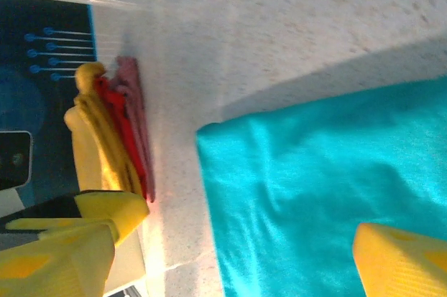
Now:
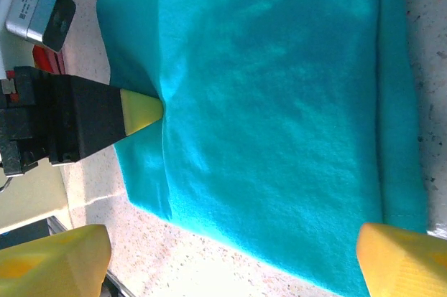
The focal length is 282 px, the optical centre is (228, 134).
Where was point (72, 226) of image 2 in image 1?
[149, 296]
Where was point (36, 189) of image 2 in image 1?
[119, 261]
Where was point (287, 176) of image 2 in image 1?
out of view
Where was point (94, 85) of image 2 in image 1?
moved
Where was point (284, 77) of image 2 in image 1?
hidden
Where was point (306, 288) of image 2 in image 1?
out of view
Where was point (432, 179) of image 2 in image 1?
out of view
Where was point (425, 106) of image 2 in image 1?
out of view
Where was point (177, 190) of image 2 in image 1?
out of view
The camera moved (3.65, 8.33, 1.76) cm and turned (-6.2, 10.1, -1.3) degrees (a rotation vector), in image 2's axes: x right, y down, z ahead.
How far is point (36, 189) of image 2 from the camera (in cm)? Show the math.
Same point in image 1: (119, 261)
Lens distortion: small
Without the rotation = (119, 261) rotated by (6.2, -10.1, 1.3) degrees = (61, 232)
Disparity in y = 232 - 189 = 43 px
Pixels from centre = 232 - 134 = 98 px
Depth = (focal length * move down - pixels from centre * move ahead) / disparity = (282 * 8.33 - 98 * 1.76) / 43 = (2349.06 - 172.48) / 43 = 2176.58 / 43 = 50.6 cm
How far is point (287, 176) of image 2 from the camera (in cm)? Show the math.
Same point in image 1: out of view, so can't triangulate
Depth by eye: about 14.5 cm
